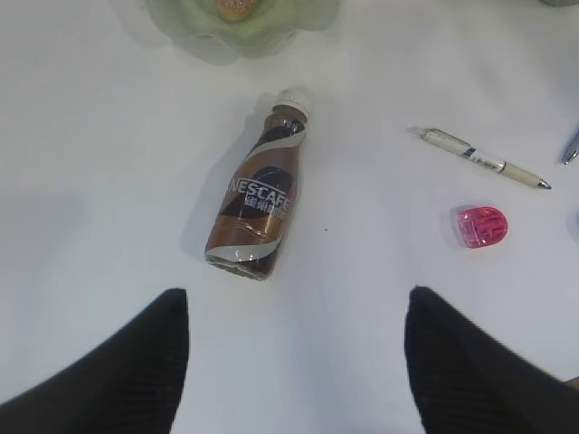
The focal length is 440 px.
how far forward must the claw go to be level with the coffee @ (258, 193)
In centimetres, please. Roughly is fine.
23 centimetres
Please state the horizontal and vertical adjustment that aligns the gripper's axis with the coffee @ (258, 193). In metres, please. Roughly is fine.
left by 0.03 metres / down by 0.05 metres
